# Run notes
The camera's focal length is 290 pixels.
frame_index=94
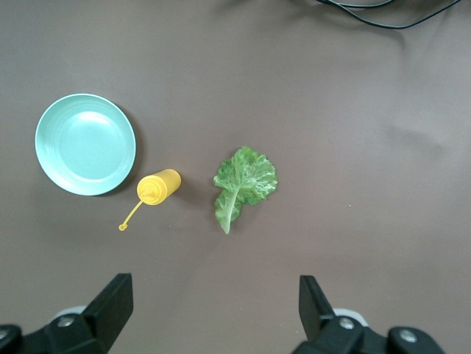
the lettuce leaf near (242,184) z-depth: 57cm.
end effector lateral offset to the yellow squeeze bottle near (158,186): 11cm to the left.
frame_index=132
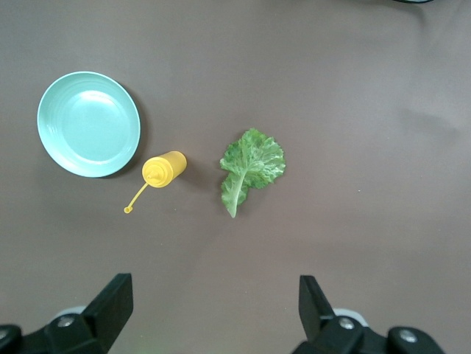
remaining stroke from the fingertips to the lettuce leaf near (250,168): 40cm.
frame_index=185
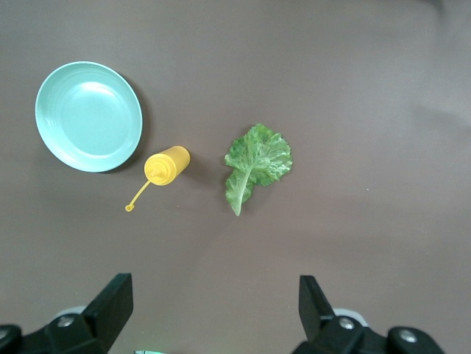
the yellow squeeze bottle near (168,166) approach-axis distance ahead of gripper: 26cm.
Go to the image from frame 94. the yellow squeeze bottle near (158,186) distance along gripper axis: 29cm.
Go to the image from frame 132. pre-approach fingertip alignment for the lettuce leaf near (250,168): 4cm to the right / 3cm up.
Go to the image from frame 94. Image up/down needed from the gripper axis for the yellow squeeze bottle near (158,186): Up.
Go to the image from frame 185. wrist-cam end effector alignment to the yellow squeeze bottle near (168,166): 9cm to the left / 5cm up.
